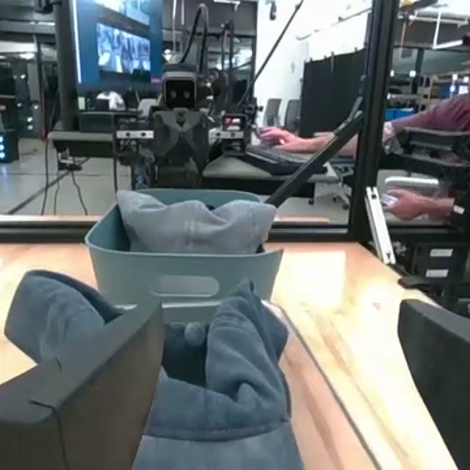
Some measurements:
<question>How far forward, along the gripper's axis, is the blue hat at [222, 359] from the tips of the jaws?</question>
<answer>approximately 4.0 inches</answer>
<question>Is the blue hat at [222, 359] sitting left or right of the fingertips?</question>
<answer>left</answer>
